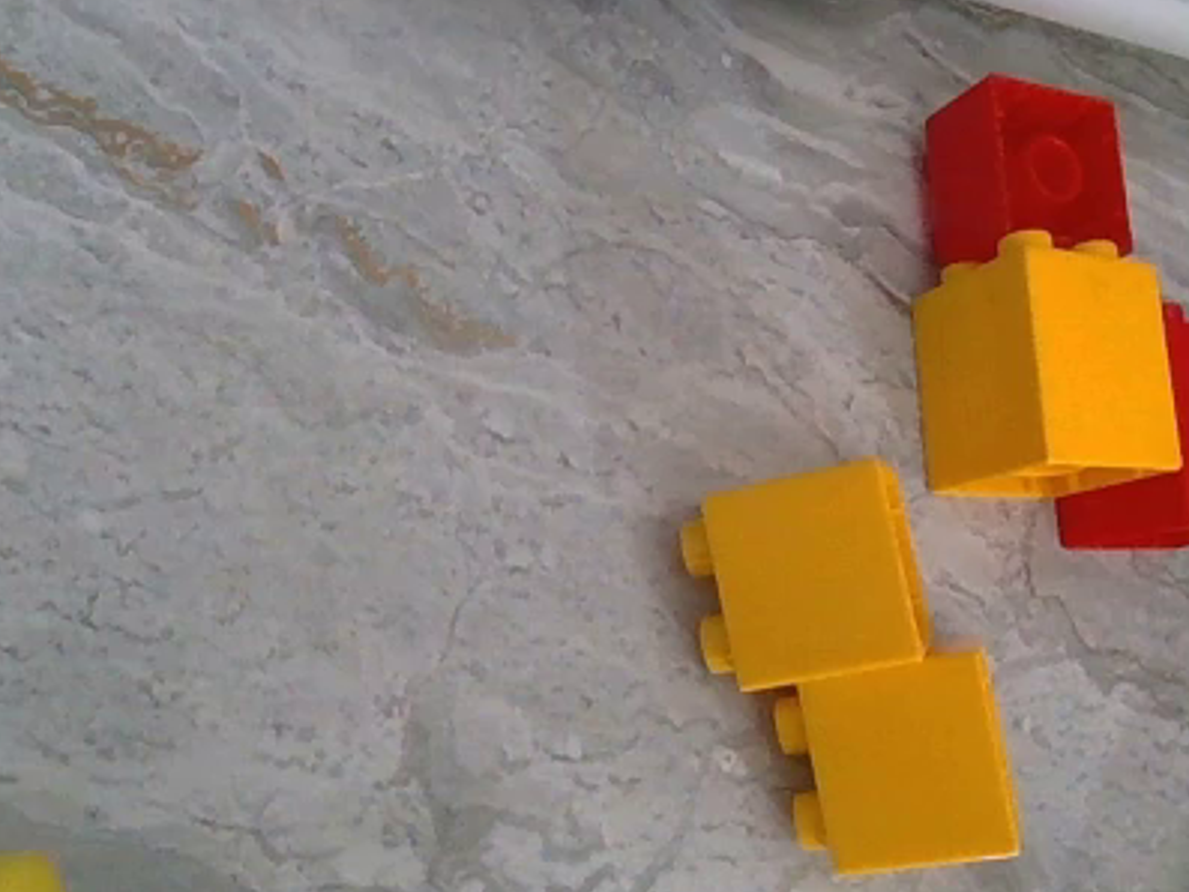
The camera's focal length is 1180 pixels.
**Question:** Suppose the image is mirrored top-to-bottom; is the red lego located at (1025, 157) then positioned higher in it than the yellow lego located at (1037, 342)?
**Answer:** no

**Question:** Which way should I slide the picture under the crop box to centre the yellow lego located at (1037, 342), left or right?
**Answer:** left

